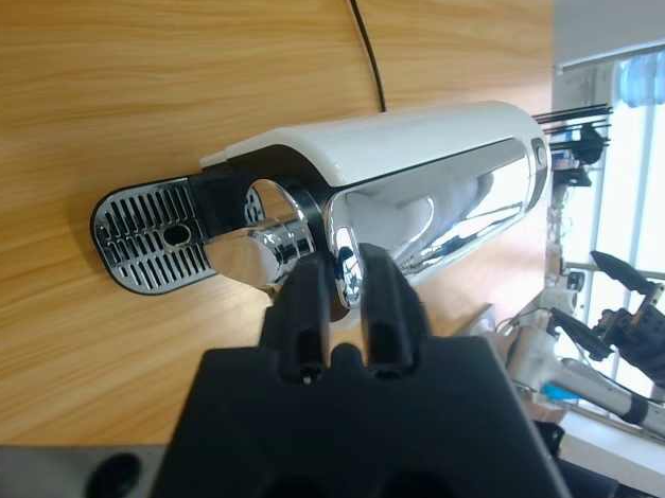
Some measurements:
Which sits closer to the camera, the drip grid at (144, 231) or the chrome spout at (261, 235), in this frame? The chrome spout, it seems.
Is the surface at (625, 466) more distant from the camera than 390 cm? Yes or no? No.
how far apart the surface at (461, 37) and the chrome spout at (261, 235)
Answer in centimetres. Straight line: 53.8 cm.
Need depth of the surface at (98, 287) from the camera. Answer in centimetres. Its depth is about 24.9 cm.
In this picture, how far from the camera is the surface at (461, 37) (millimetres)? About 503 mm from the camera.
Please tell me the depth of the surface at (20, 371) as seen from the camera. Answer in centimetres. About 22.3 cm from the camera.
